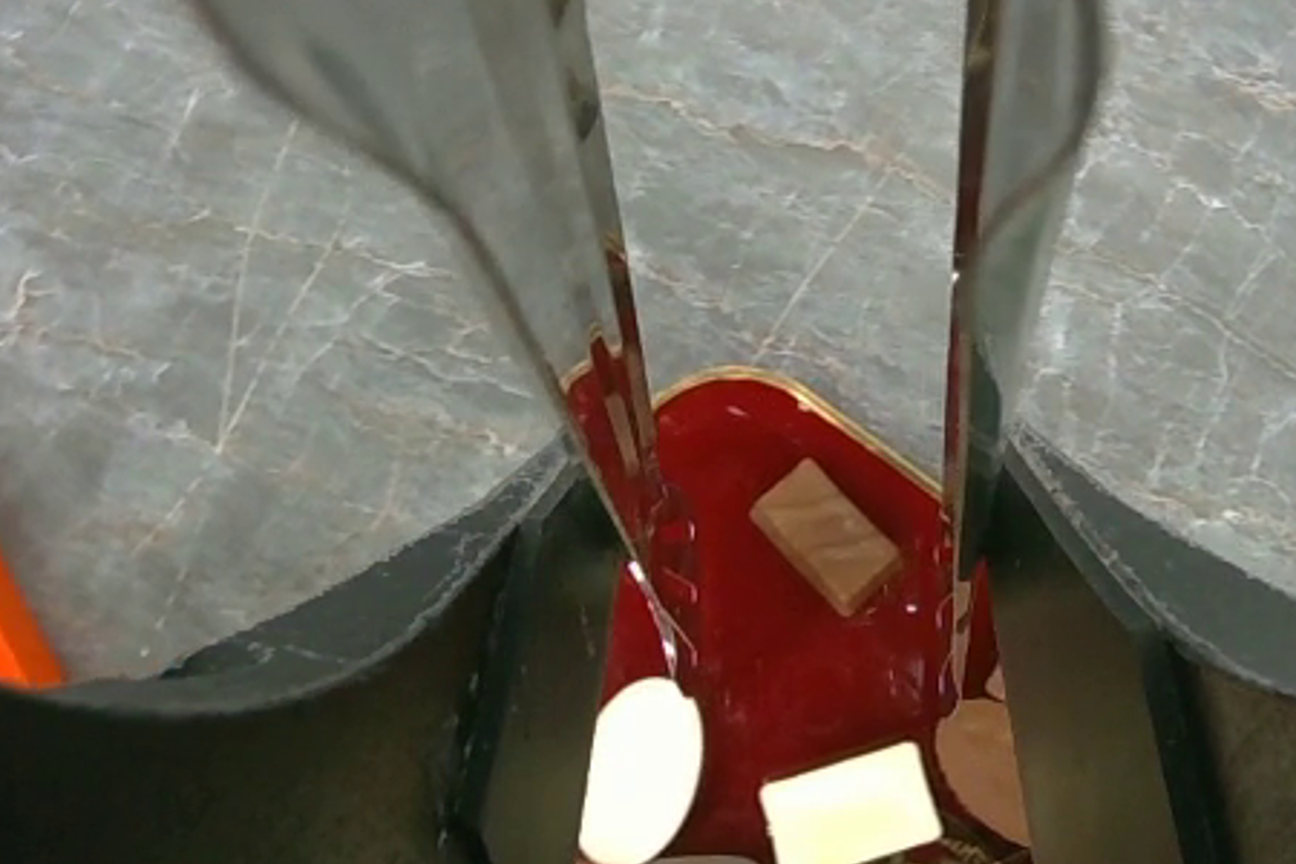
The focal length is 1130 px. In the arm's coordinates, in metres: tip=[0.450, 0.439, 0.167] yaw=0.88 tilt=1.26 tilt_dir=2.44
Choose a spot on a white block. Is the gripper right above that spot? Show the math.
White block: at (842, 816)
Spot straight below the gripper: (786, 585)
Offset right in the image ≈ 0.012 m
Offset up in the image ≈ -0.051 m
Image right, in the arm's axes = (cos(yaw), sin(yaw)) = (cos(0.88), sin(0.88)) = (0.637, 0.771)
Image up, in the arm's axes = (-sin(yaw), cos(yaw)) = (-0.771, 0.637)
Move = offset right * image right + offset up * image up = 0.012 * (0.637, 0.771) + (-0.051) * (-0.771, 0.637) = (0.047, -0.023) m
New position = tip + move = (0.450, 0.439) + (0.047, -0.023) = (0.497, 0.416) m
Length of the move = sqrt(0.047^2 + (-0.023)^2) = 0.052 m
Lined up (within 0.02 m)? 0.052 >= 0.02, so no
